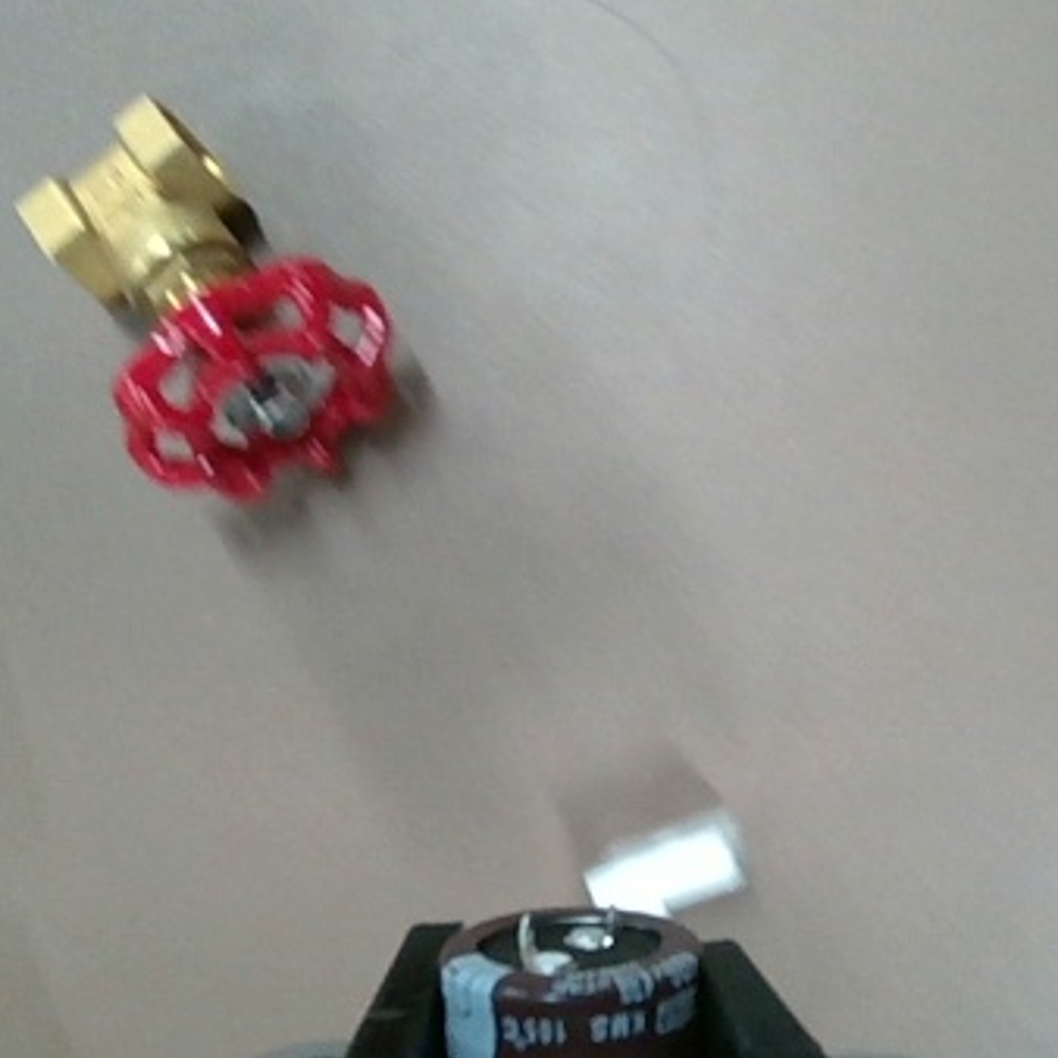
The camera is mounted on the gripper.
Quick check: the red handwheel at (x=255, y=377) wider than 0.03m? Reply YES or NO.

YES

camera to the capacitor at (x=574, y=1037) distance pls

Approx. 0.124m

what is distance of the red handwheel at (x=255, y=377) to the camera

Approx. 0.205m

